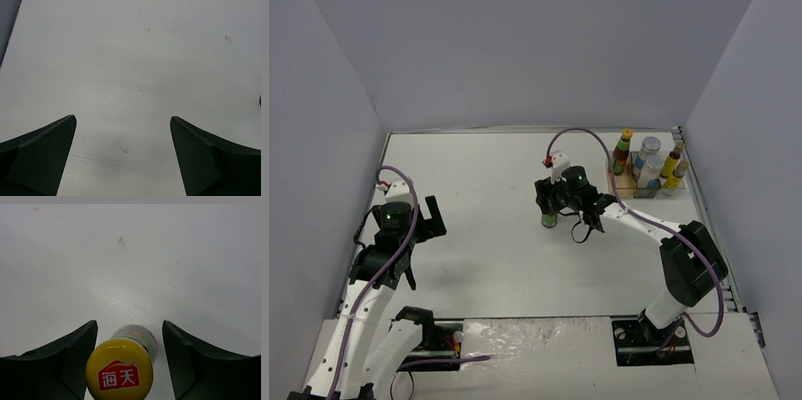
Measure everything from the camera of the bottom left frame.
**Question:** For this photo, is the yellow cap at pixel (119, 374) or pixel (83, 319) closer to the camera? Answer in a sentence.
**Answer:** In the depth comparison of the yellow cap at pixel (119, 374) and pixel (83, 319), the closer one is the yellow cap at pixel (119, 374).

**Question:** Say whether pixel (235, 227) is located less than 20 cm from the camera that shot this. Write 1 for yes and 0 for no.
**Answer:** 0

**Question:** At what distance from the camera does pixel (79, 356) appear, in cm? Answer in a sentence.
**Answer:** The camera is separated from pixel (79, 356) by 10.2 cm.

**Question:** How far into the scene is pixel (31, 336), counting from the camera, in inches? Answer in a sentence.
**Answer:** The distance from the camera to pixel (31, 336) is 10.8 in.

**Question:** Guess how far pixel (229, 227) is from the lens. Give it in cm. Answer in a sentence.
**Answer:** From where the picture was taken, pixel (229, 227) is about 27.7 cm away.

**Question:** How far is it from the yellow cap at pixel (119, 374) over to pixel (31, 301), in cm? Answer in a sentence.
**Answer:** Pixel (31, 301) lies at a distance from the yellow cap at pixel (119, 374) of about 27.3 cm.

